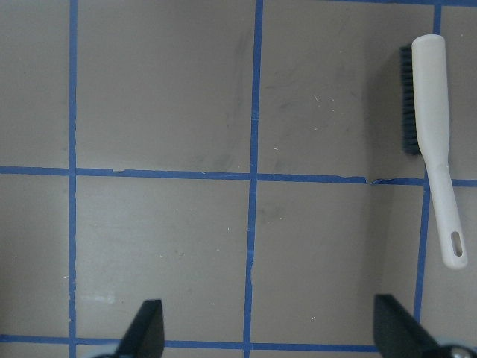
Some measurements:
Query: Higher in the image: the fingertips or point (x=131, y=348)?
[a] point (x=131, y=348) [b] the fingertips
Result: [b] the fingertips
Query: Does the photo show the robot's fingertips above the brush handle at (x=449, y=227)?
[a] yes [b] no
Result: [b] no
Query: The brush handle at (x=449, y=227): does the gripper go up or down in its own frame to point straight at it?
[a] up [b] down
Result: [b] down
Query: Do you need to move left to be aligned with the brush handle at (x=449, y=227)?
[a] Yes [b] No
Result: [b] No
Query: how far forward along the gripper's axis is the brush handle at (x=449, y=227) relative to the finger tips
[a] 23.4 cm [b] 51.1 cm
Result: [a] 23.4 cm
